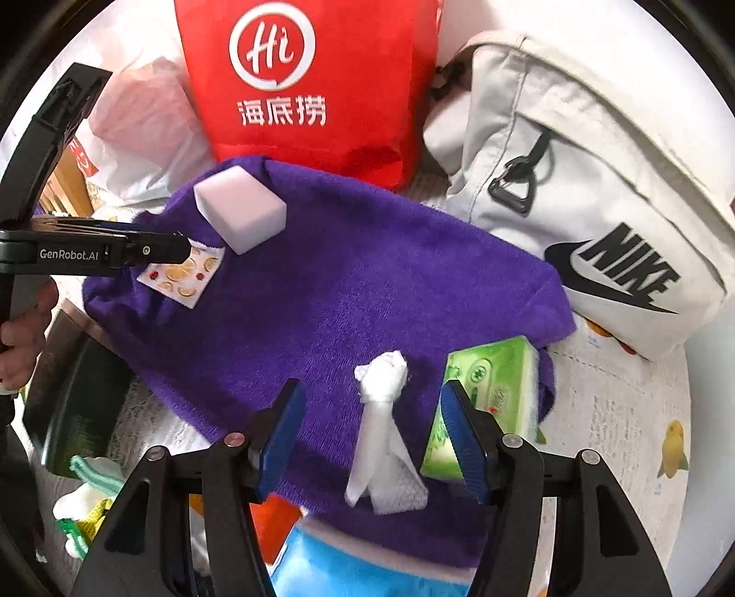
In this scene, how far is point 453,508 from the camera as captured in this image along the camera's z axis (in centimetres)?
12.7

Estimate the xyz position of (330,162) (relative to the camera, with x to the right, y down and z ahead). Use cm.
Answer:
(-3.9, -13.5, 22.9)

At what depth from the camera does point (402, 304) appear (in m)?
0.198

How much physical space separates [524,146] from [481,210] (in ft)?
0.195

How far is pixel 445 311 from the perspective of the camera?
0.644 ft

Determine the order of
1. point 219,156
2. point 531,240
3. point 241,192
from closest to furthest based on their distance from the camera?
1. point 531,240
2. point 241,192
3. point 219,156

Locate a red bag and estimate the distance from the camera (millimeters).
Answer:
(313,83), 164 millimeters

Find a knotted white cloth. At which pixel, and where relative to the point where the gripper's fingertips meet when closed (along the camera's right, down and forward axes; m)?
(381, 413), offset (0.003, 0.016, 0.011)

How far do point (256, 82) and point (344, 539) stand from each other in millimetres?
314

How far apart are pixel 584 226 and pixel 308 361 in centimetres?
20.3

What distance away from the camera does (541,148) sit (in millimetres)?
137

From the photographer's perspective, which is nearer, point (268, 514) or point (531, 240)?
point (268, 514)

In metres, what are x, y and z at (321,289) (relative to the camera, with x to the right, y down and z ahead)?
(-0.037, -0.016, 0.201)

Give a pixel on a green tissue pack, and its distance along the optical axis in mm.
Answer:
(487,391), 128 mm

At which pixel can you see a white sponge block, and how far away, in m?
(241, 214), 0.194 m

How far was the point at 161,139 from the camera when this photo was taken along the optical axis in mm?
205

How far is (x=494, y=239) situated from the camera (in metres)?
0.192

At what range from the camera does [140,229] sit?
6.76 inches

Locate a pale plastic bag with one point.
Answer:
(147, 133)

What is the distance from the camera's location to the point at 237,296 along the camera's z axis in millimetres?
194

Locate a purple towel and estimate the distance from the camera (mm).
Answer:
[345,294], 200 mm

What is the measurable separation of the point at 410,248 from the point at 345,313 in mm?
76

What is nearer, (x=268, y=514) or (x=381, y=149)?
(x=268, y=514)
